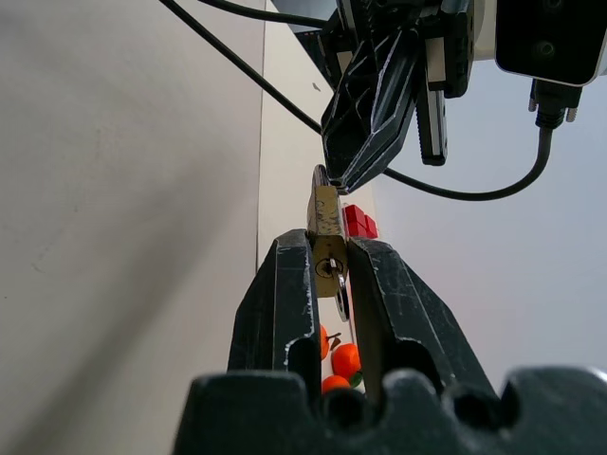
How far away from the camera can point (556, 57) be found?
13.7 cm

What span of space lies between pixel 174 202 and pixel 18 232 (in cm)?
10.5

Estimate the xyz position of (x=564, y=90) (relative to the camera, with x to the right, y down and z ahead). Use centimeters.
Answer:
(10.5, -5.5, 14.9)

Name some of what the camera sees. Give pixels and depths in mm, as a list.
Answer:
- key [340, 299]: 102 mm

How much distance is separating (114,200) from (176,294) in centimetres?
6.9

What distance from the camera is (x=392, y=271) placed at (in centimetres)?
7.3

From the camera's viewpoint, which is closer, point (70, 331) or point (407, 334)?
point (407, 334)

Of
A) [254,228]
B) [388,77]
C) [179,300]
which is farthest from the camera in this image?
[254,228]

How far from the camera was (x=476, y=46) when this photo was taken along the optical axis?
0.154 meters

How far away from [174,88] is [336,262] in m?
0.254

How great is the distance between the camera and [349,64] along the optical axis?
130 mm

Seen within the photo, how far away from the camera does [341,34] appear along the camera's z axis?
0.471ft

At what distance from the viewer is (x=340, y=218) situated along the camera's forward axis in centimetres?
10.2

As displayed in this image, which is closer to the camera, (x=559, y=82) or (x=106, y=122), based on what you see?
(x=559, y=82)

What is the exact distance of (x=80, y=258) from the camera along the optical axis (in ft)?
0.620

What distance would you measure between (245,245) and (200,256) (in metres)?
0.060

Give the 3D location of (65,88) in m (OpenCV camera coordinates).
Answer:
(-0.136, -0.080, 0.213)

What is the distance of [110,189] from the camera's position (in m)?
0.219
